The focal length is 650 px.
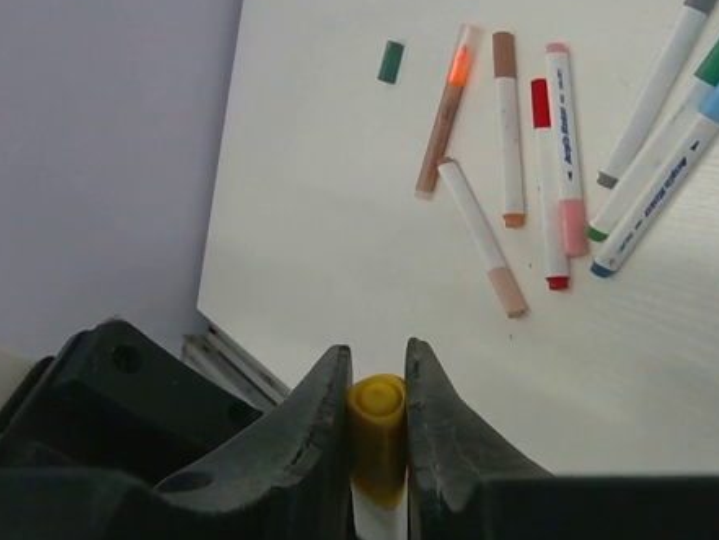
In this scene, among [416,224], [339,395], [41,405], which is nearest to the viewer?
[339,395]

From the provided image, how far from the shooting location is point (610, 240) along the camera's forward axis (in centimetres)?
31.4

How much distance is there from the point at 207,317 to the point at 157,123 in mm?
231

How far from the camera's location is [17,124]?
26.72 inches

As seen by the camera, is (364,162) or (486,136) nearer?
(486,136)

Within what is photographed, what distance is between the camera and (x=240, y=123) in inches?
29.00

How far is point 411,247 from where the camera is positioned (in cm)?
46.4

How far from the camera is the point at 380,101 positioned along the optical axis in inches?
20.03

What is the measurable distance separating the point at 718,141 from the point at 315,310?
1.199ft

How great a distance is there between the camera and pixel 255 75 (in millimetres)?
711

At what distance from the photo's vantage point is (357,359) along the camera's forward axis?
513 mm

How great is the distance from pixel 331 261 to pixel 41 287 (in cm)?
36.9

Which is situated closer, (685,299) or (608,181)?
(685,299)

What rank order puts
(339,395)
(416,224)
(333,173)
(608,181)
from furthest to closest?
1. (333,173)
2. (416,224)
3. (608,181)
4. (339,395)

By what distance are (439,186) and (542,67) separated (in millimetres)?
108

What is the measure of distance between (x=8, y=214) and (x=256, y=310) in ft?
0.919

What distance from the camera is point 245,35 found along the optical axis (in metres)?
0.744

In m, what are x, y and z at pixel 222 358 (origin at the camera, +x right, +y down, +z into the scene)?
(-0.154, 0.100, 0.741)

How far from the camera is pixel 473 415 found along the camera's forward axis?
9.7 centimetres

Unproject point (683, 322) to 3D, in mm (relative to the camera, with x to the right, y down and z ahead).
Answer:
(152, 24, 290)

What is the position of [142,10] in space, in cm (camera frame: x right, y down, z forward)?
(-23.6, -28.3, 71.6)

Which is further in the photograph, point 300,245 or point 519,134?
point 300,245

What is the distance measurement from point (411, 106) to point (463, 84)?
5.6cm
